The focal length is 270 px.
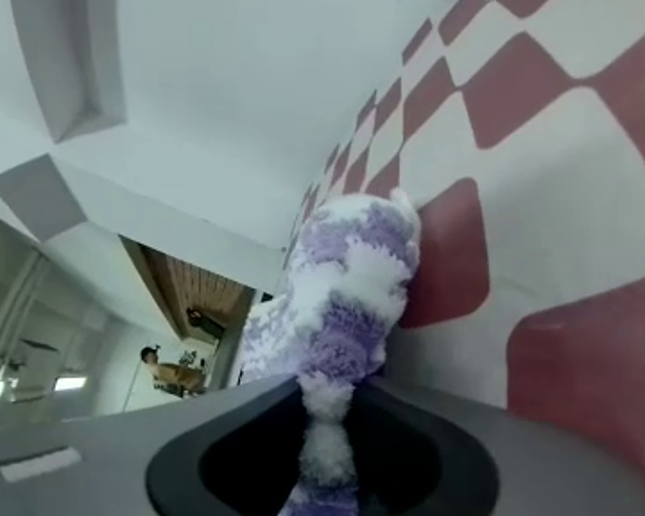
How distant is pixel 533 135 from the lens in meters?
0.098

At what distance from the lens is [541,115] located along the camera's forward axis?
94 mm

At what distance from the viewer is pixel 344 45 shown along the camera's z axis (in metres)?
0.351

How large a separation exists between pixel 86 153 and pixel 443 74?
0.819 m

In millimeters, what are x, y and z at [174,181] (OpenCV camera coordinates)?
(-379, -192, 626)

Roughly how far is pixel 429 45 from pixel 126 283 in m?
2.121

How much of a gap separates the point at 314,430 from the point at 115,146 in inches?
31.60

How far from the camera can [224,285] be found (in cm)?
164.5

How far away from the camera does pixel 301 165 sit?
59.9 centimetres

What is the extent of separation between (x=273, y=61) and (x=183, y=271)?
1.487 metres

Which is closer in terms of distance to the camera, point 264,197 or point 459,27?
point 459,27

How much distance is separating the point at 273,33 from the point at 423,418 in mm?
503

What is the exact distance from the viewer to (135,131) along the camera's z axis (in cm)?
59.6

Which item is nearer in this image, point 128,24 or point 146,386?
point 128,24

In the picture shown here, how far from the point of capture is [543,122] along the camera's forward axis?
0.093 m

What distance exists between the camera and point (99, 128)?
56.2 cm

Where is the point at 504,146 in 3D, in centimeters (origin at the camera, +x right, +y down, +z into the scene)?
(9.2, -5.6, 11.5)

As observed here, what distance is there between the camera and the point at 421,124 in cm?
20.8

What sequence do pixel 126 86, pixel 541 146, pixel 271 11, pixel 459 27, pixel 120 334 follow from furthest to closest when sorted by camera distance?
pixel 120 334
pixel 126 86
pixel 271 11
pixel 459 27
pixel 541 146

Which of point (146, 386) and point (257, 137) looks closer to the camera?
point (257, 137)

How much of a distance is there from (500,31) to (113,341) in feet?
18.573

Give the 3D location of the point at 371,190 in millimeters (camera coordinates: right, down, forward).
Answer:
(50, -68, 266)

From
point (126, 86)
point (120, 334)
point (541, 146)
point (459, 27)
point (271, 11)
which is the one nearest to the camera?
point (541, 146)
